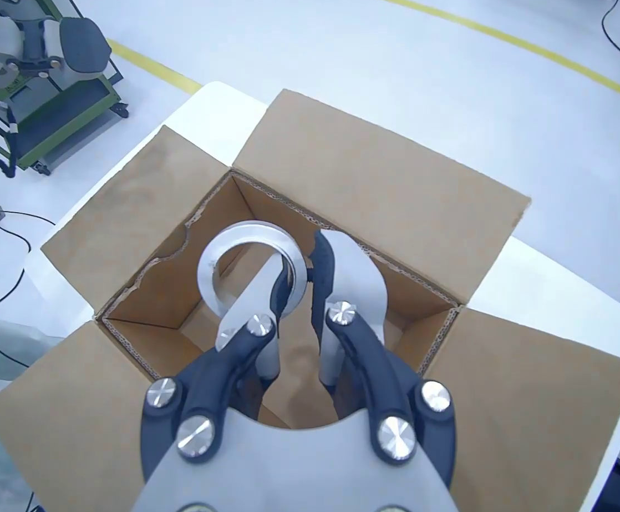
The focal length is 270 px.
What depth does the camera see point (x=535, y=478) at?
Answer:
16.0 centimetres
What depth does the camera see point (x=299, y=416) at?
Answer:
36.0 centimetres
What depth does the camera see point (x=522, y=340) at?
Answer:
20.8 centimetres
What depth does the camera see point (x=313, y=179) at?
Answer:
29.4 centimetres
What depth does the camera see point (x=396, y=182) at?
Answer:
27.2 centimetres
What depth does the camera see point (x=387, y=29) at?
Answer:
151.4 centimetres
